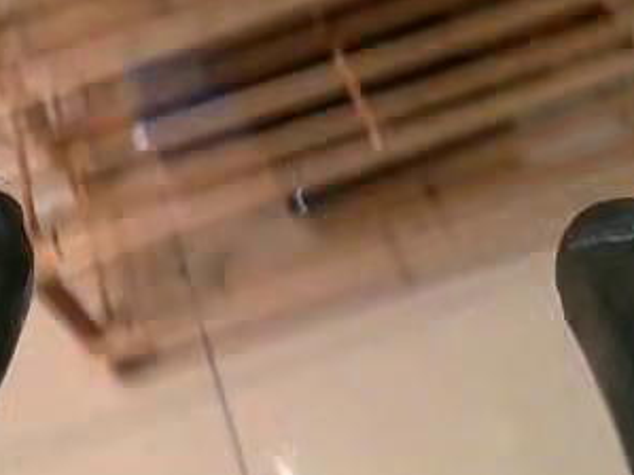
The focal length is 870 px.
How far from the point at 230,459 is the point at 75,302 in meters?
0.23

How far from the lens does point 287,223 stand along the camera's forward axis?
2.779 feet

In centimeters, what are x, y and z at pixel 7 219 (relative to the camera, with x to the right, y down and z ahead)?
(-3.4, -0.2, 9.1)

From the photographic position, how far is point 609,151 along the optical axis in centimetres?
85.5

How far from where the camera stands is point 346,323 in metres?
0.87

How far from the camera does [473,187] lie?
0.84 meters

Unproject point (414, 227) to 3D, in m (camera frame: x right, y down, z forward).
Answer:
(0.093, -0.010, 0.839)

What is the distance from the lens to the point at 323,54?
2.301 feet

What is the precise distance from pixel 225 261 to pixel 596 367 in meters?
0.74

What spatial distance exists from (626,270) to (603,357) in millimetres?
13

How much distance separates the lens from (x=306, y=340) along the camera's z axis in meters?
0.87

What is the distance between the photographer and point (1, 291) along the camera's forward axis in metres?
0.09

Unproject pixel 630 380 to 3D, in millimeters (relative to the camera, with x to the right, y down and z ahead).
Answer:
(32, 14, 93)

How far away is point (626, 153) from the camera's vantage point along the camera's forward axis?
2.789 feet

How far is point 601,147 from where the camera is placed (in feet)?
2.83

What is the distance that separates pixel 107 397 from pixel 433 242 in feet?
1.19
